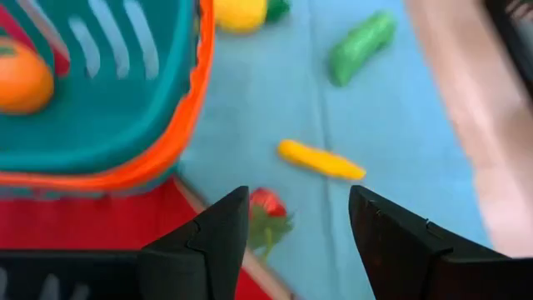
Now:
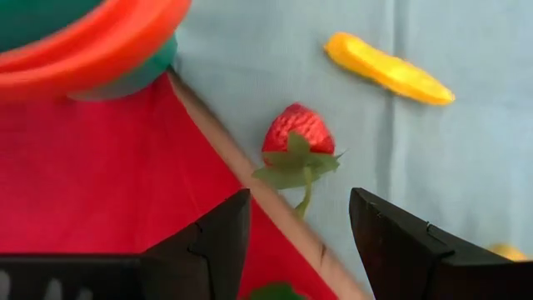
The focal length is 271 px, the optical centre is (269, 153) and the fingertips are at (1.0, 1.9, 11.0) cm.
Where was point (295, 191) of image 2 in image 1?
[263, 248]
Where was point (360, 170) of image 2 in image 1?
[311, 228]
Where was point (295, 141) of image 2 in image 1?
[256, 209]
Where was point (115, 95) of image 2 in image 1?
[138, 192]
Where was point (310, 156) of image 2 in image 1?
[267, 218]
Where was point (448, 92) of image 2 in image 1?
[359, 170]
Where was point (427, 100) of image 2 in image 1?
[347, 177]
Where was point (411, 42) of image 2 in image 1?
[335, 141]
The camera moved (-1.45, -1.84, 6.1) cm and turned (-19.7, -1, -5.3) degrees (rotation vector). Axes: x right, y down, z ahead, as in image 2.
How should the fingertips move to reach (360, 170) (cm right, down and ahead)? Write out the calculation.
Same point in image 1: (311, 228)
Lens distortion: small
With the camera's turn undone = (311, 228) rotated by (19.7, 1, 5.3) degrees = (312, 137)
Disparity in x = 312 − 360 = -48 px
Pixels from centre = 312 − 269 = 43 px
Depth = (focal length × move right − pixels from centre × move ahead) / disparity = (271 × (-1.45) − 43 × 6.1) / (-48) = (-392.95 − 262.3) / (-48) = -655.25 / (-48) = 13.7 cm
Right of the camera = (x − centre x) × depth / focal length = (360 − 269) × 13.7 / 271 = 4.6 cm
Down from the camera = (y − centre y) × depth / focal length = (170 − 153) × 13.7 / 271 = 0.9 cm
Offset = (right, down, depth) − fingertips = (4.6, 0.9, 13.7) − (1.0, 1.9, 11.0) = (3.6, -1.0, 2.7) cm
Is that point where the fingertips would close? no
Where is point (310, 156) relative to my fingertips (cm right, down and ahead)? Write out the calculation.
Same point in image 1: (267, 218)
Lens distortion: small
With the camera's turn undone = (267, 218) rotated by (19.7, 1, 5.3) degrees = (270, 123)
Disparity in x = 270 − 310 = -40 px
Pixels from centre = 270 − 269 = 1 px
Depth = (focal length × move right − pixels from centre × move ahead) / disparity = (271 × (-1.45) − 1 × 6.1) / (-40) = (-392.95 − 6.1) / (-40) = -399.05 / (-40) = 10.0 cm
Right of the camera = (x − centre x) × depth / focal length = (310 − 269) × 10.0 / 271 = 1.5 cm
Down from the camera = (y − centre y) × depth / focal length = (156 − 153) × 10.0 / 271 = 0.1 cm
Offset = (right, down, depth) − fingertips = (1.5, 0.1, 10.0) − (1.0, 1.9, 11.0) = (0.5, -1.8, -1.0) cm
Is that point where the fingertips would close? no
